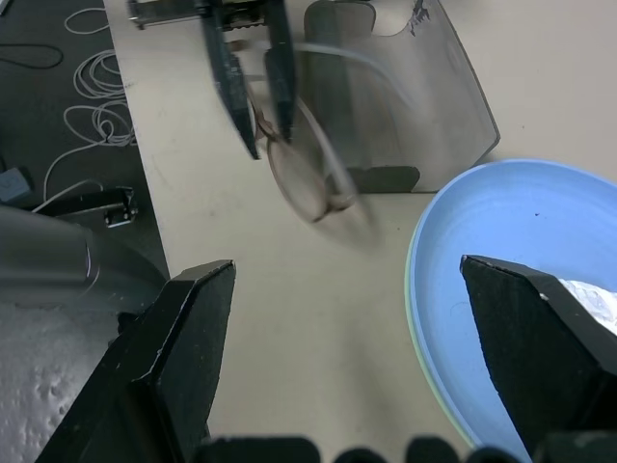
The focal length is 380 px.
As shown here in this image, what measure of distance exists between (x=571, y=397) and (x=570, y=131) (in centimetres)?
29.7

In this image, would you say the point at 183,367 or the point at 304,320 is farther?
the point at 304,320

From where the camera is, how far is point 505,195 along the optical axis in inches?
9.32

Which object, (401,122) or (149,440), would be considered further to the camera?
(401,122)

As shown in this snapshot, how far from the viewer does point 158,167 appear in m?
0.227

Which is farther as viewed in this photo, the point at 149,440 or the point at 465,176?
the point at 465,176

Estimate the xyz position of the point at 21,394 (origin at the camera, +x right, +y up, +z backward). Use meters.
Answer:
(-0.610, -0.357, -0.819)

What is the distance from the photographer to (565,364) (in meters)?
0.065

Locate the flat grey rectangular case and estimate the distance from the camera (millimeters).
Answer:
[405, 87], 277 millimeters

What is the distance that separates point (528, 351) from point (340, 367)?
0.129 metres

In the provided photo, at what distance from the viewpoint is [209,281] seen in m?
0.084

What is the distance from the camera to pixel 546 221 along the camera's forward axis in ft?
0.776

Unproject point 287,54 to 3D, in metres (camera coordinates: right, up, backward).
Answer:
(-0.007, 0.087, -0.186)

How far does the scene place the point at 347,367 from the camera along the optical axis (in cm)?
19.2

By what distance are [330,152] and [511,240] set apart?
12.2 centimetres

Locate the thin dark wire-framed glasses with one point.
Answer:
(309, 183)

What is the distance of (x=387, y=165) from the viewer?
233mm

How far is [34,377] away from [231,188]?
89.3 centimetres

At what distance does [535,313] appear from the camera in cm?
7.2
